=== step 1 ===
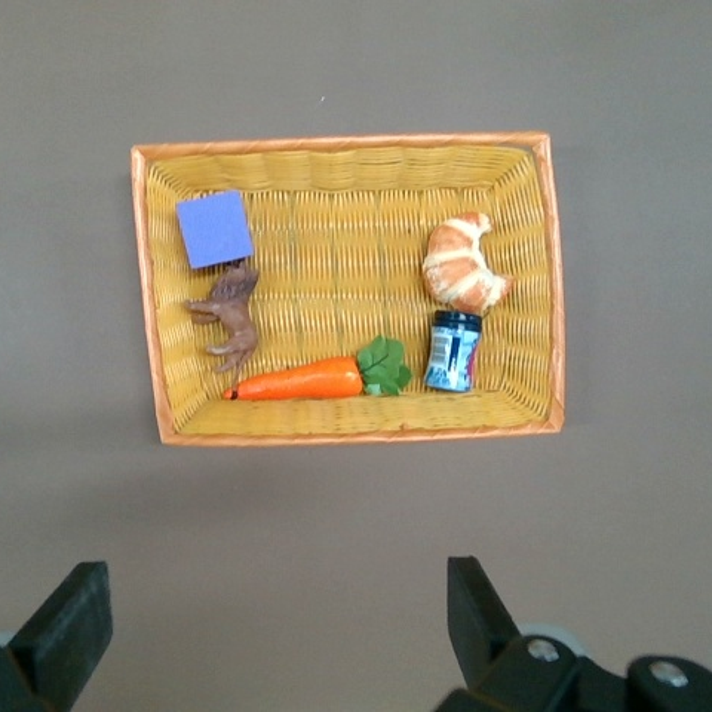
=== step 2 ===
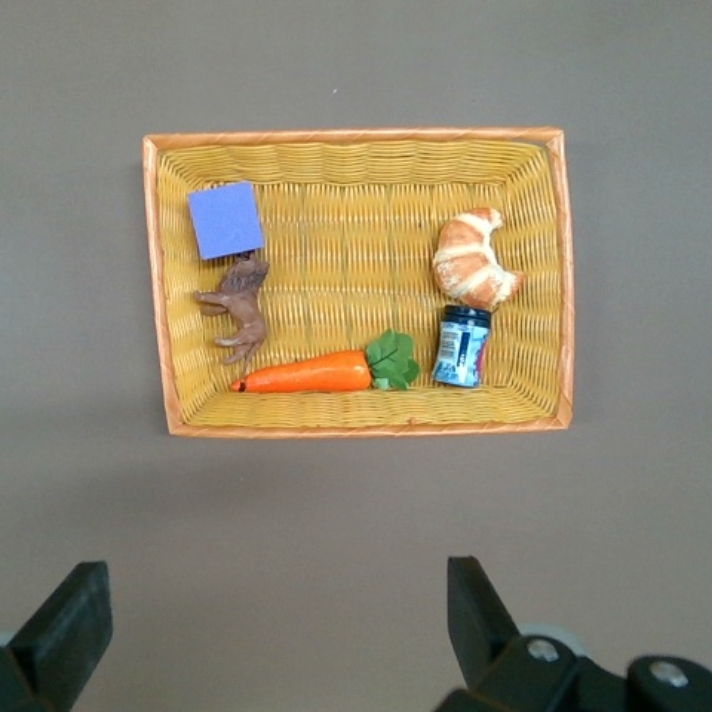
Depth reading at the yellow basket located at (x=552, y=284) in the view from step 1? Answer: approximately 21.6 in
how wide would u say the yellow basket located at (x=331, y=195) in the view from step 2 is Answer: approximately 15.5 in
